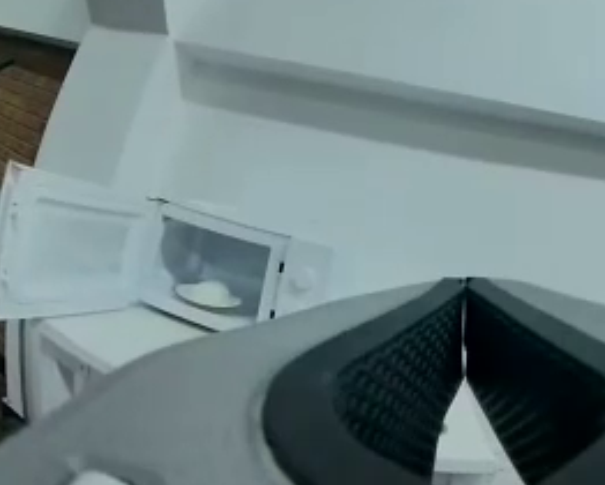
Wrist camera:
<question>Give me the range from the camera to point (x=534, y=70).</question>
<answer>78.7cm</answer>
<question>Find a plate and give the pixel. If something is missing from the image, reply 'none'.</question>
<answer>(x=211, y=292)</answer>
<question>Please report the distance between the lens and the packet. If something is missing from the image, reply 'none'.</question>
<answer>none</answer>
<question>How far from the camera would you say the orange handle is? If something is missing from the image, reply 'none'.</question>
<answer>none</answer>
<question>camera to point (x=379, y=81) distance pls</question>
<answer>96.4cm</answer>
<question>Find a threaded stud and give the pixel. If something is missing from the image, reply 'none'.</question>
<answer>none</answer>
